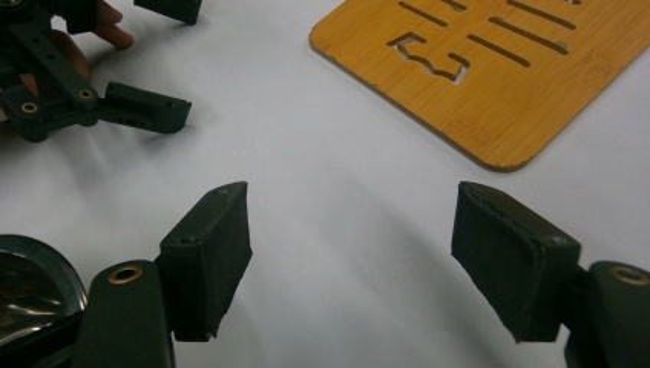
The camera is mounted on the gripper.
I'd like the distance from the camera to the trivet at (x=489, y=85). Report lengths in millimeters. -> 154
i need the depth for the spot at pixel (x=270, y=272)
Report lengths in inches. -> 5.7
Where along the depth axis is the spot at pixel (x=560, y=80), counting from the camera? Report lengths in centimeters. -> 14.6
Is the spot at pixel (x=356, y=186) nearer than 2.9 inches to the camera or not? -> No.
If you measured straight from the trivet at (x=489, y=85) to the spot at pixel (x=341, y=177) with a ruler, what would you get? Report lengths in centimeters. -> 8.1
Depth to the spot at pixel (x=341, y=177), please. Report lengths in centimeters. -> 15.4
